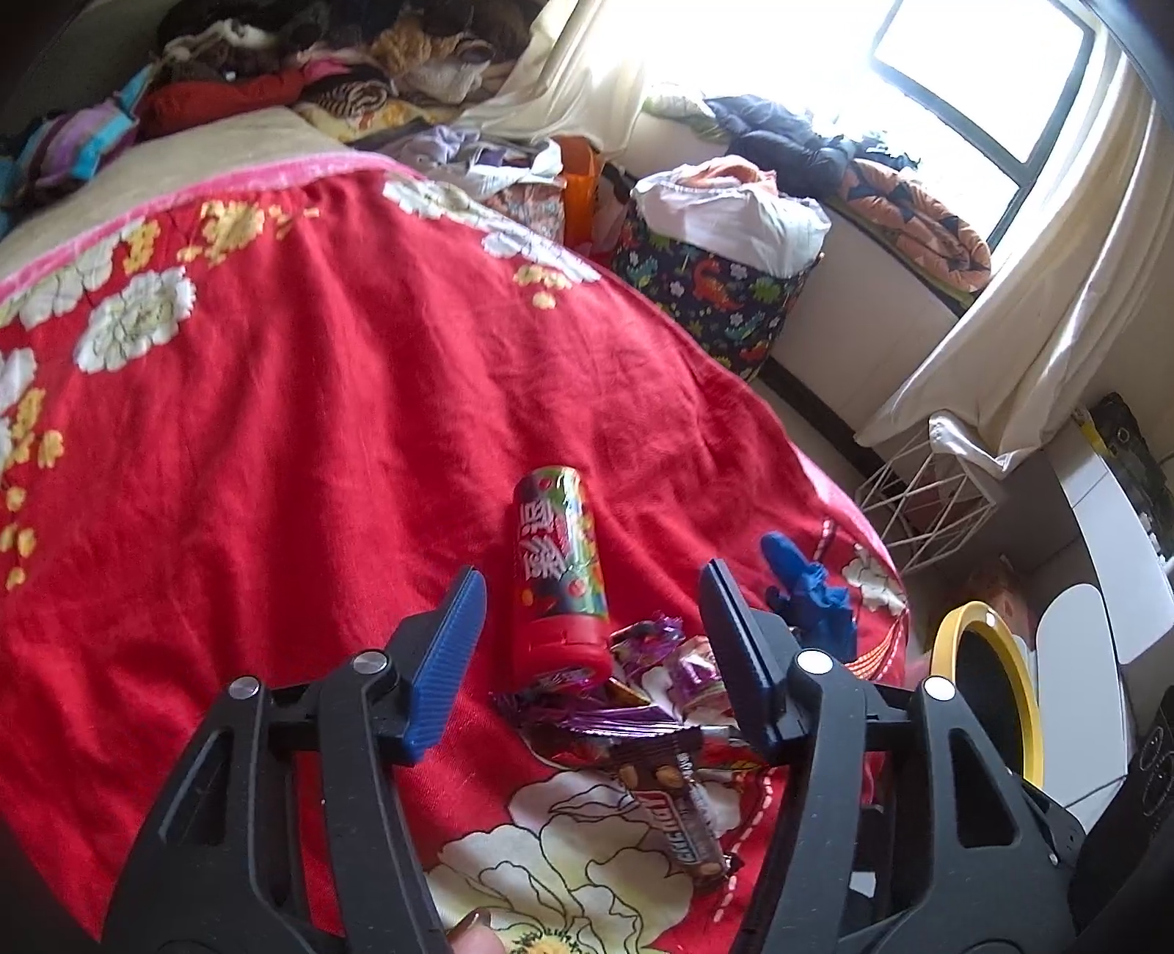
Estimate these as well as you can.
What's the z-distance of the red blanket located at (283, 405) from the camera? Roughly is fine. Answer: 7 inches
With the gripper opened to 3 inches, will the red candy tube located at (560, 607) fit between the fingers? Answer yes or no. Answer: yes
